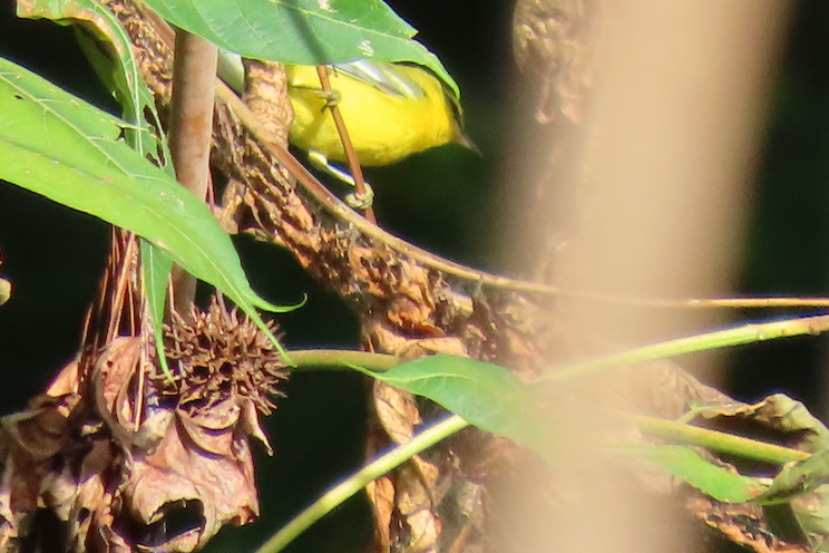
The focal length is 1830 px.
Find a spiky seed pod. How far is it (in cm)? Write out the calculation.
Position in the image: (220, 359)
Opposite edges: (163, 338), (282, 381)
Size in the image = √((282 - 163)² + (381 - 338)²) = 127 px
Real size ≈ 3.9 cm
Distance = focal length · real size / size in the image = 1830 · 3.9 / 127 = 56.2 cm
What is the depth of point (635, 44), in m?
0.35
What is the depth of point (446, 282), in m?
0.64
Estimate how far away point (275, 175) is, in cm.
64.9
